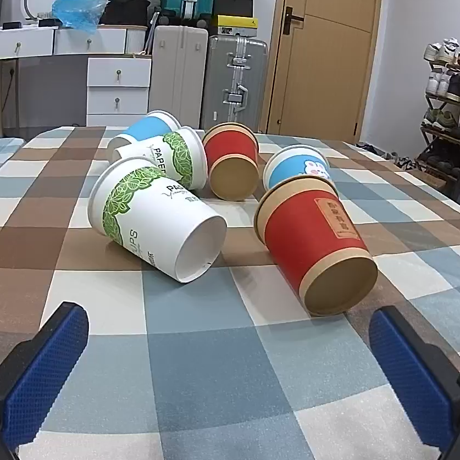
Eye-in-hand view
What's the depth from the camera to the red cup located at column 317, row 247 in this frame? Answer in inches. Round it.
The camera is 9 inches from the red cup located at column 317, row 247.

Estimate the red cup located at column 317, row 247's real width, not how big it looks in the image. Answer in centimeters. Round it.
Just about 7 centimeters.

